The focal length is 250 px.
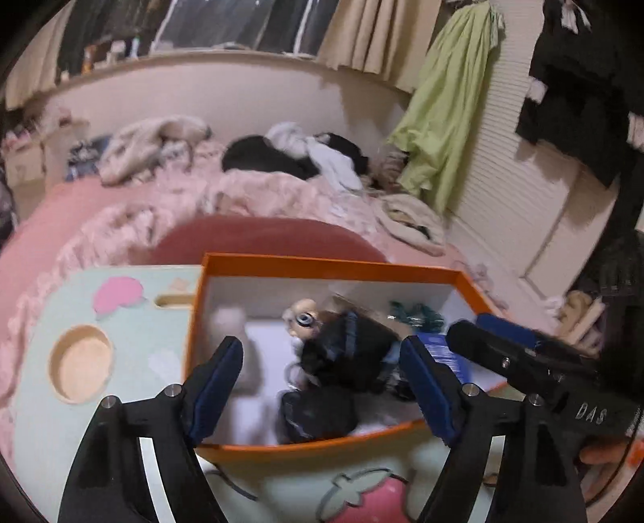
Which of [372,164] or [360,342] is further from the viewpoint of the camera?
[372,164]

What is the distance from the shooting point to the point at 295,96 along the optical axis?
98.5 cm

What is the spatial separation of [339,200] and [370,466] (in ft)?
2.782

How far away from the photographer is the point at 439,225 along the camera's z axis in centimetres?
87.0

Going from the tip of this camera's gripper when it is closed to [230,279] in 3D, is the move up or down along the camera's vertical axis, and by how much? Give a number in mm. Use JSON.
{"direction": "up", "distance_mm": 30}

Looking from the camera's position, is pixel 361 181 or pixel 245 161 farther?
pixel 361 181

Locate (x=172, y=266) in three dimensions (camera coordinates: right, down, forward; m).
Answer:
(-0.155, -0.006, 0.227)

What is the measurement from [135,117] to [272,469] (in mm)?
1431

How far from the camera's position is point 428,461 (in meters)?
0.134

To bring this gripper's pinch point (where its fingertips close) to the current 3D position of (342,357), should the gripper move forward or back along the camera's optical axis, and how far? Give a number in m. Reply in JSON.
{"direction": "back", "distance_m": 0.021}

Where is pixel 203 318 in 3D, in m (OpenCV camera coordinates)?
(-0.074, 0.028, 0.143)

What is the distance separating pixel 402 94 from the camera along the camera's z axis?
1.067 m

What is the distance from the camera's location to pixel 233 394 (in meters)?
0.150

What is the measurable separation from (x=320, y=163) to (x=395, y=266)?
2.866 ft

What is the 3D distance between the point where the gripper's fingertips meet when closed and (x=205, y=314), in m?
0.078

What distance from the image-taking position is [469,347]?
10.7 cm

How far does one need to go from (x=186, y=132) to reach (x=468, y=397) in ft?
3.853

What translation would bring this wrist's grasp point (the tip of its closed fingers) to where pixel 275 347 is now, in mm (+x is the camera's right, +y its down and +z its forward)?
(-36, 25, 59)

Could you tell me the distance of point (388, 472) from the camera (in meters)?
0.126

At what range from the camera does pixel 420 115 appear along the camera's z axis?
0.804 metres

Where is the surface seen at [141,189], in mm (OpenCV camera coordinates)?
(-667, -309, 707)

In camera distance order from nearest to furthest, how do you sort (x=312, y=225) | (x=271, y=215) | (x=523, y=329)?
(x=523, y=329), (x=312, y=225), (x=271, y=215)

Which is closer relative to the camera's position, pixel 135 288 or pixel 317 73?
pixel 135 288

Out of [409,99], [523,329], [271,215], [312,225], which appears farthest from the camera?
[409,99]

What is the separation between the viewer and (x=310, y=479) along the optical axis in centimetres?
11.7

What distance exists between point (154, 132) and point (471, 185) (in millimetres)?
1322

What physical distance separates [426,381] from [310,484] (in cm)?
10.9
